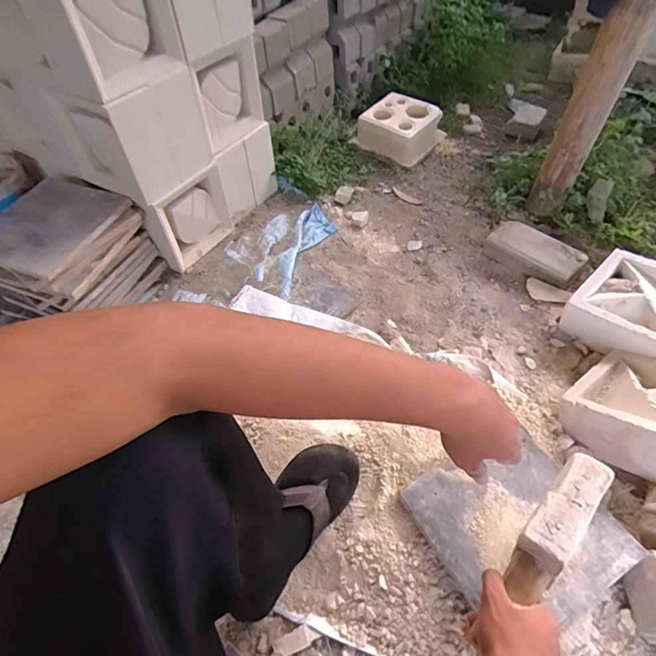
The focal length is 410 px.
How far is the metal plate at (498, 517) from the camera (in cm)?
61.0
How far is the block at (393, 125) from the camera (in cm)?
143.6
